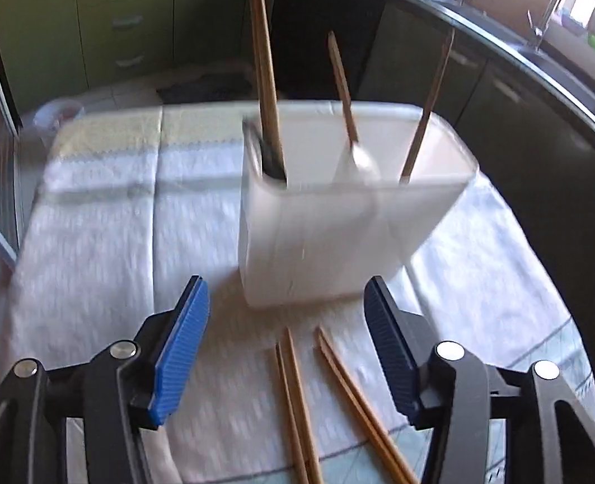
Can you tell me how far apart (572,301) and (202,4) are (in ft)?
6.373

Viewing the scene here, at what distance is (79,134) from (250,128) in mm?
319

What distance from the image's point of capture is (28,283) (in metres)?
0.247

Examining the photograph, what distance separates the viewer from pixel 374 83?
3.599 ft

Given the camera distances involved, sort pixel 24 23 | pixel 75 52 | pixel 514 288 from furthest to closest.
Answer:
pixel 75 52 → pixel 24 23 → pixel 514 288

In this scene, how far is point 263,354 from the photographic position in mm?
267

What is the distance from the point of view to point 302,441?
0.232 metres

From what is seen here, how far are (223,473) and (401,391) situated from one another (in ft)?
0.648

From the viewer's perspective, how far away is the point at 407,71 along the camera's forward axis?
3.153 ft

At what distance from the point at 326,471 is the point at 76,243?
29.5cm

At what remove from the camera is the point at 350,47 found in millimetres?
1100

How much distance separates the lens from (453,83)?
0.851m

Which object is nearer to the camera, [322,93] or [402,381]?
[402,381]

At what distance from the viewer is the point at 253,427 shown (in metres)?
0.232

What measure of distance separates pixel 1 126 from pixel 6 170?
0.219 metres

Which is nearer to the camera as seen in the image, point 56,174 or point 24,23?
point 56,174

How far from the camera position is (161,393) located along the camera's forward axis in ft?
0.235

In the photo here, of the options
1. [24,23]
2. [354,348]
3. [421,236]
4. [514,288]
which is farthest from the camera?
[24,23]

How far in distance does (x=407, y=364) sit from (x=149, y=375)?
0.207ft

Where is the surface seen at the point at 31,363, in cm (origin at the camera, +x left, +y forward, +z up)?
(6.7, 6.5, -3.4)

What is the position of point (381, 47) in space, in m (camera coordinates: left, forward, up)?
(-0.288, 0.992, 0.636)

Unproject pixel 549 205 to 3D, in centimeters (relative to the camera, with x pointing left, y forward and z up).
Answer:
(-68.7, 75.0, 7.4)

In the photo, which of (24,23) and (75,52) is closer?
(24,23)
